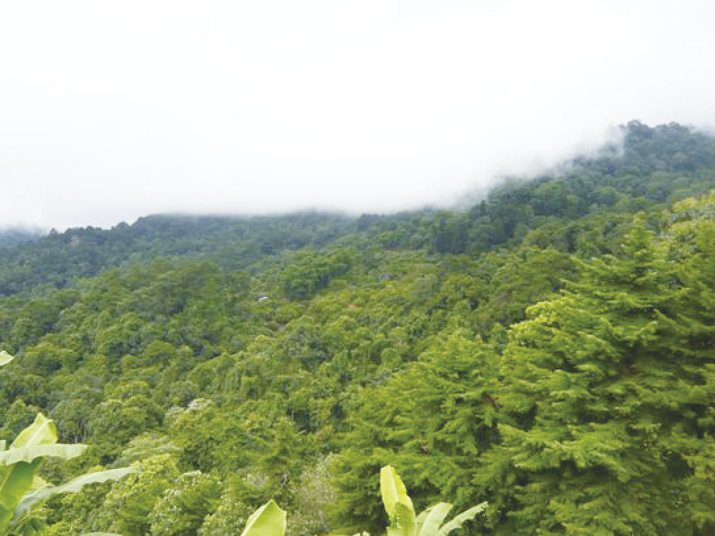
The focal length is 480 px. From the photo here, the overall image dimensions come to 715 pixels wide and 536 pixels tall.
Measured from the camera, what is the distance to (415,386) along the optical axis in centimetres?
1269

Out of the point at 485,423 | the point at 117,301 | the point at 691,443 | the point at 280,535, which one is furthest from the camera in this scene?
the point at 117,301

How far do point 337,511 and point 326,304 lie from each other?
188 ft

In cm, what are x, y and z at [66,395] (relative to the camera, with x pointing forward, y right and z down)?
(4887, -3074, 1344)

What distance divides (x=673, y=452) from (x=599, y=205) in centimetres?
8074

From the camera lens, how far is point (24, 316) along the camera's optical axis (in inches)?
2615

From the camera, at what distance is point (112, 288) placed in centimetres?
7376

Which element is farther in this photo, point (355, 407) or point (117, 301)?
point (117, 301)

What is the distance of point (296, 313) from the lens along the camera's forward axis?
7338cm

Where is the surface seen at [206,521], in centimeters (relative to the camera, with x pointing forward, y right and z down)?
(1700, -550, 919)

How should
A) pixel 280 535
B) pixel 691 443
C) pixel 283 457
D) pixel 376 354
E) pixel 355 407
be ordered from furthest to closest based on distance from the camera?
pixel 376 354 > pixel 355 407 > pixel 283 457 > pixel 691 443 > pixel 280 535

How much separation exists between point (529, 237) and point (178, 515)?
190 feet

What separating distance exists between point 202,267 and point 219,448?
5035 centimetres

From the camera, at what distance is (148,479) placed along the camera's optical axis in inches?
897

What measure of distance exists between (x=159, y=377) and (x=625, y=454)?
52649mm

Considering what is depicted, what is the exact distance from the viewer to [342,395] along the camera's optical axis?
1683 inches

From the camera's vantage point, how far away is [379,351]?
51432mm

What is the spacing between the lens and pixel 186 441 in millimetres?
31564

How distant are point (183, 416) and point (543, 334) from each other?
109 feet

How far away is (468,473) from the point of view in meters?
10.1

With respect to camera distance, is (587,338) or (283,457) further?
(283,457)

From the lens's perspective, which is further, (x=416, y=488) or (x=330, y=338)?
(x=330, y=338)

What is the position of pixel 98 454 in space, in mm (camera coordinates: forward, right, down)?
(36281, -20264, 14629)
